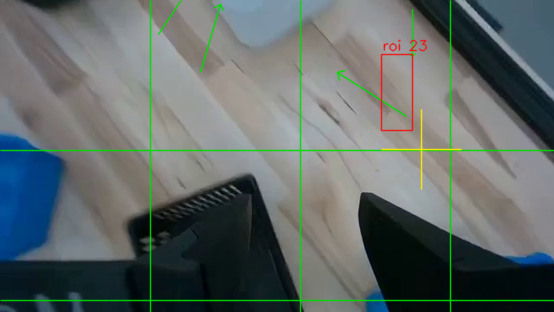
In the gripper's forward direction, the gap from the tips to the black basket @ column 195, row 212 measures 128 mm.
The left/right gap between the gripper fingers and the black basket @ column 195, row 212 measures 92 mm to the left.
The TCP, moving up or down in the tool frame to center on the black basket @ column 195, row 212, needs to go 83 mm down.
